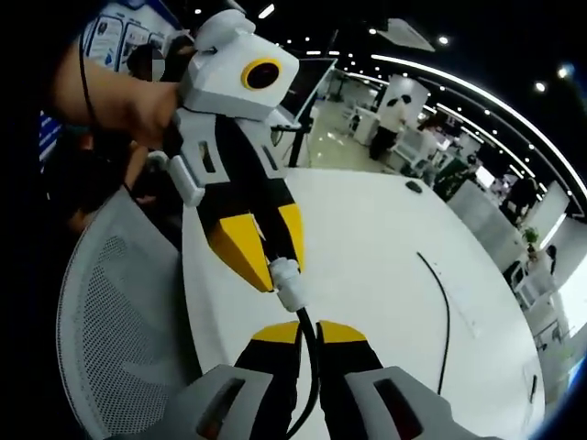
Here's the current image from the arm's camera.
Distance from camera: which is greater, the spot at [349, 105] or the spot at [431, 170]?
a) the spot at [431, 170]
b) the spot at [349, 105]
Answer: b
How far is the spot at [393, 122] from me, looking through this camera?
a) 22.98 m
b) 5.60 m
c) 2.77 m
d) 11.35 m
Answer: c
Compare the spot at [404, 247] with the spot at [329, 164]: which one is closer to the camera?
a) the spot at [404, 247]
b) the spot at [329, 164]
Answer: a
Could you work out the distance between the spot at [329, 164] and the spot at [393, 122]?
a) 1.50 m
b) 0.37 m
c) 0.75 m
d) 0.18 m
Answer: a
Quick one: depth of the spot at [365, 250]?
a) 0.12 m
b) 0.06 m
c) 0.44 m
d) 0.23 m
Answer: c
